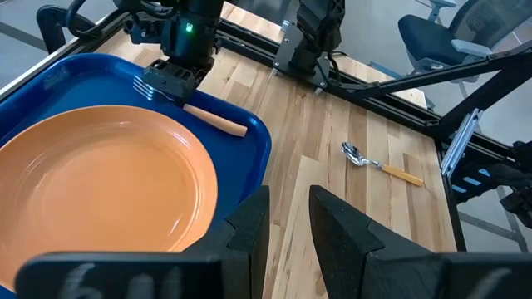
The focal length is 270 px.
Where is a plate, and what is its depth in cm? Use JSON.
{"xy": [110, 188], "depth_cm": 34.5}
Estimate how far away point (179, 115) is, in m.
0.456
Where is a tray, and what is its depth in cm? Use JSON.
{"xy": [87, 80], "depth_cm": 43.6}
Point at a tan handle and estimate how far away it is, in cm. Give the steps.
Location: (229, 127)
Edge pixels: (183, 108), (245, 133)
Size in the image = sqrt((245 - 183)^2 + (133 - 108)^2) = 67 px
Actual size: about 11.6 cm
Distance from the camera = focal length * actual size / size in the image = 270 * 11.6 / 67 = 46.7 cm
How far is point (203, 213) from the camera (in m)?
0.346
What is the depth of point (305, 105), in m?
0.573
